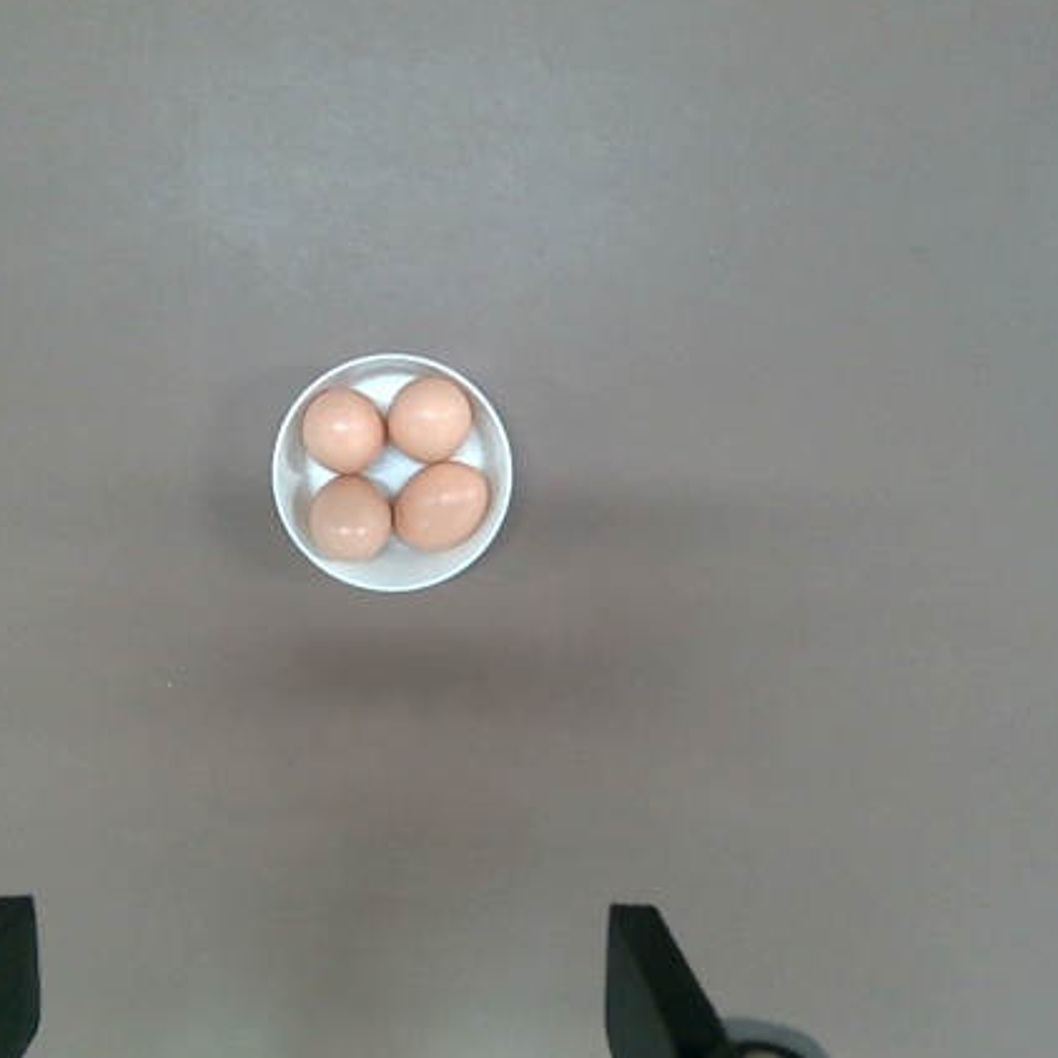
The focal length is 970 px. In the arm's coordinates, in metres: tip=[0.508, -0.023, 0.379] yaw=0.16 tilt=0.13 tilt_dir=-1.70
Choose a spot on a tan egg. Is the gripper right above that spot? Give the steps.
Tan egg: at (442, 505)
Spot straight below the gripper: (391, 529)
Error right in the picture ≈ 0.026 m
Error up in the picture ≈ 0.013 m
Picture right, in the arm's axes = (cos(yaw), sin(yaw)) = (cos(0.16), sin(0.16)) = (0.987, 0.159)
Picture up, in the arm's axes = (-sin(yaw), cos(yaw)) = (-0.159, 0.987)
Move = error right * picture right + error up * picture up = 0.026 * (0.987, 0.159) + 0.013 * (-0.159, 0.987) = (0.024, 0.017) m
Target = tip + move = (0.508, -0.023) + (0.024, 0.017) = (0.532, -0.006) m
Length of the move = sqrt(0.024^2 + 0.017^2) = 0.029 m
Lined up (within 0.02 m)? 0.029 >= 0.02, so no
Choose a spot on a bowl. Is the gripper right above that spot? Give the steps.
Bowl: at (402, 567)
Spot straight below the gripper: (391, 529)
Error right in the picture ≈ 0.006 m
Error up in the picture ≈ -0.021 m
Picture right, in the arm's axes = (cos(yaw), sin(yaw)) = (cos(0.16), sin(0.16)) = (0.987, 0.159)
Picture up, in the arm's axes = (-sin(yaw), cos(yaw)) = (-0.159, 0.987)
Move = error right * picture right + error up * picture up = 0.006 * (0.987, 0.159) + (-0.021) * (-0.159, 0.987) = (0.009, -0.020) m
Target = tip + move = (0.508, -0.023) + (0.009, -0.020) = (0.517, -0.043) m
Length of the move = sqrt(0.009^2 + (-0.020)^2) = 0.022 m
Lined up (within 0.02 m)? 0.022 >= 0.02, so no
